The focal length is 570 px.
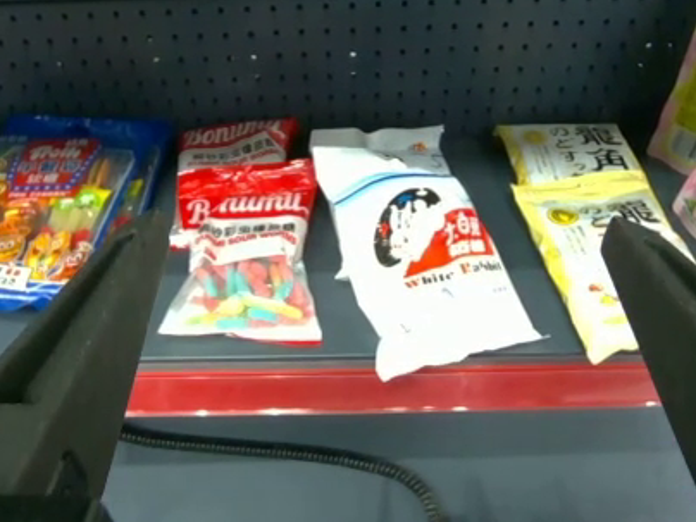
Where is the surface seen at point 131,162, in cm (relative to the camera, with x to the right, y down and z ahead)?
(-18.5, -8.4, 48.5)

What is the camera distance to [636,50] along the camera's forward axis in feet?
1.61

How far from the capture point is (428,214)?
0.41 meters

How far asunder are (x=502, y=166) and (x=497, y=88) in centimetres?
7.1

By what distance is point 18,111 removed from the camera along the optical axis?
518mm

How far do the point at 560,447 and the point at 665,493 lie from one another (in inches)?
4.80

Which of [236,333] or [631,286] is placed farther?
[236,333]

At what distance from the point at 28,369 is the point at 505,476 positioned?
669mm

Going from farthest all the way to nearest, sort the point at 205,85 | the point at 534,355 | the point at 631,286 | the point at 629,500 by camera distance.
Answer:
the point at 629,500 > the point at 205,85 > the point at 534,355 > the point at 631,286

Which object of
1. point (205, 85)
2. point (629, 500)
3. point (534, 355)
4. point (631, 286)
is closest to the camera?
point (631, 286)

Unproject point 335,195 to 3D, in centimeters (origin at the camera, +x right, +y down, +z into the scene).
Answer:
(-0.9, -4.7, 41.4)

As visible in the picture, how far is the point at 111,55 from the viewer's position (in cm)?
48.3

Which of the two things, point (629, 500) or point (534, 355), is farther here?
point (629, 500)

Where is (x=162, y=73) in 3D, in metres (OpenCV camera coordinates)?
(-0.162, -0.165, 0.495)

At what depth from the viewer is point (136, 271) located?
0.345ft

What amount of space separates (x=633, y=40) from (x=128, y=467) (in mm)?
694

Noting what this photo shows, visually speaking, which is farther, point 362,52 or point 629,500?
point 629,500

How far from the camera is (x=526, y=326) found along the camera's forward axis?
39.2 cm

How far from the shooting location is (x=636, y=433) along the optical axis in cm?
68.9

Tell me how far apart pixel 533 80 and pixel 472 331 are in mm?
264

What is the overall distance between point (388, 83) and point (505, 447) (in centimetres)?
45.0

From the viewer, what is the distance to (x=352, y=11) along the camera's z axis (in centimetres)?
46.1

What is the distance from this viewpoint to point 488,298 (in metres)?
0.38
